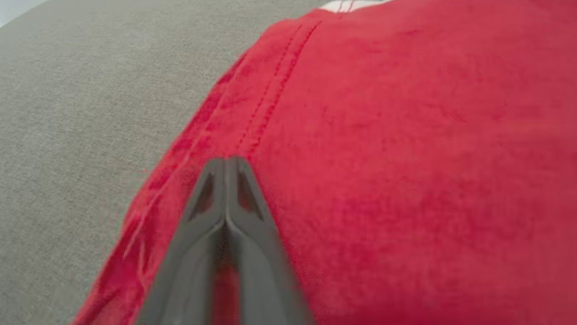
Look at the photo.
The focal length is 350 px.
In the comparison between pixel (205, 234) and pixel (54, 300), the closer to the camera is pixel (205, 234).
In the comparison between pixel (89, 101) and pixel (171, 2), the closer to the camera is pixel (89, 101).
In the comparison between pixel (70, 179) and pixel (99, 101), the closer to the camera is pixel (70, 179).
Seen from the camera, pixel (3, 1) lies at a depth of 800 millimeters.
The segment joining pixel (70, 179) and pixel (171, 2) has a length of 224 millimeters.
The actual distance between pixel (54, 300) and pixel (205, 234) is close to 113 millimeters.
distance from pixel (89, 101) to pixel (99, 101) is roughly 11 millimeters
